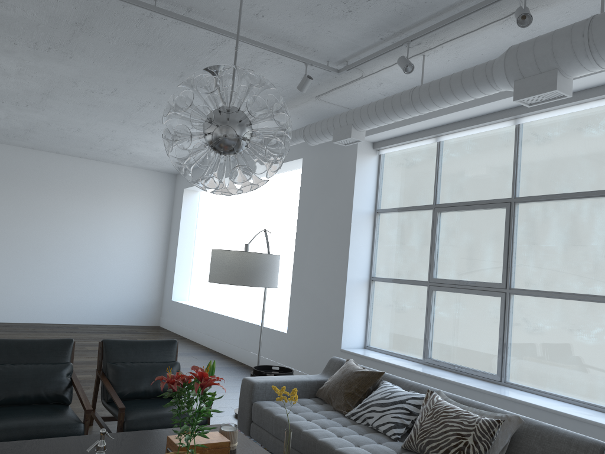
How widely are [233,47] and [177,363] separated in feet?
8.89

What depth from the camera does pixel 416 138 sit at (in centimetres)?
543

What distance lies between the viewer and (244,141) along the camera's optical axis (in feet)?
6.70

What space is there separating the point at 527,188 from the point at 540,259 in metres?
2.35

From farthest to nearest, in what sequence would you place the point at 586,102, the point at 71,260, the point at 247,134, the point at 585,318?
the point at 585,318, the point at 71,260, the point at 586,102, the point at 247,134

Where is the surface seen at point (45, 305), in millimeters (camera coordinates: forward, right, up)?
(9868, -4846, -1486)

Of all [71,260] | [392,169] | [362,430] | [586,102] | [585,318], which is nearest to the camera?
[362,430]

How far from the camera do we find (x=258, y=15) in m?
3.85

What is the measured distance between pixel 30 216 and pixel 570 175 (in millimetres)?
16636

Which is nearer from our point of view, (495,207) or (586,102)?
(586,102)

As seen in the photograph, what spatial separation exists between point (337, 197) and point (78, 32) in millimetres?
3132

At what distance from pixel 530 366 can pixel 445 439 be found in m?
15.5

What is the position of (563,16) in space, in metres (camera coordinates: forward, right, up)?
(3.50, 1.74, 1.40)

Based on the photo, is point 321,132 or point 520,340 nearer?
point 321,132

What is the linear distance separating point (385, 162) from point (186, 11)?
1209cm

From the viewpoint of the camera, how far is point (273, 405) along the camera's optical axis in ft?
12.5

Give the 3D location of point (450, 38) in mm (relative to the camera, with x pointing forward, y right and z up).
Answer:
(3946, 1115, 1422)

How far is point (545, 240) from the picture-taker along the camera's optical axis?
17.5 metres

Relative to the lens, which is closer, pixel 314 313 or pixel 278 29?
pixel 278 29

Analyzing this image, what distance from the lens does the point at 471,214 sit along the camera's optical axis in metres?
16.9

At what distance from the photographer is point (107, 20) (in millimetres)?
4161

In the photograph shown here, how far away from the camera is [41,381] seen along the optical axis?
3.74 metres

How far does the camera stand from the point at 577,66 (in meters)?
3.06
